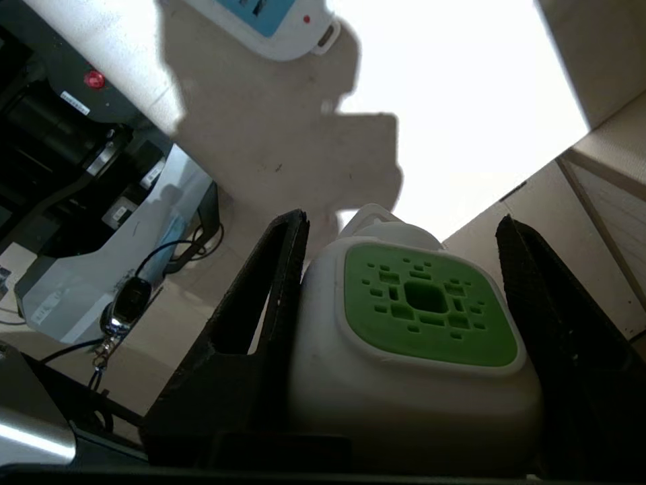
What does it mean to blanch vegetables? Boil them briefly, then chill in ice water
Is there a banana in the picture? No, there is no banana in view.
Is the surface at (237, 51) nearer the camera than the surface at (266, 208), or is it the reverse? surface at (237, 51)
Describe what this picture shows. A black gripper holds a rounded white object with a green patterned face above a partly sunlit floor, with machinery and cables off to the left.
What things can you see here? Black gripper fingers, white and green object, white and blue object, cables, machinery, floor
Which one's nearer, the surface at (531, 73) or the point seen at (276, 23)? point seen at (276, 23)
